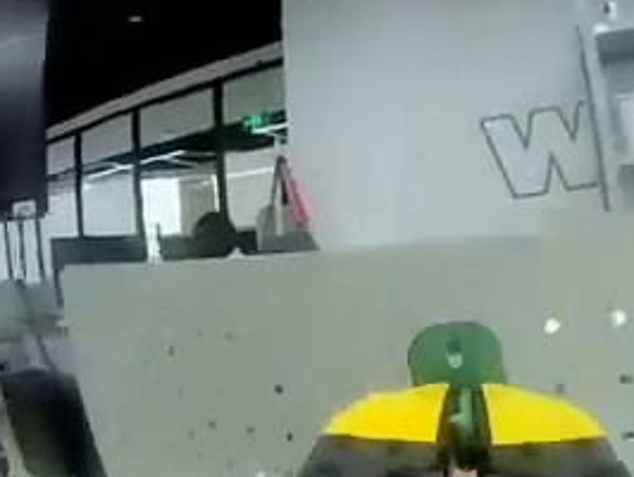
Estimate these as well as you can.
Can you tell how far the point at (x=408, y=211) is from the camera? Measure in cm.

271.8 centimeters

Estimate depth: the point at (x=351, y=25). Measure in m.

2.823 meters

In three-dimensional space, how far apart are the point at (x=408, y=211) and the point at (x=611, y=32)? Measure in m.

1.419 meters

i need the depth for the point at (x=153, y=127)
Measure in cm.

456.4 centimeters

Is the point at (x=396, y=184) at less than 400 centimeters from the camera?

yep

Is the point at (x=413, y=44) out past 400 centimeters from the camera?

nope

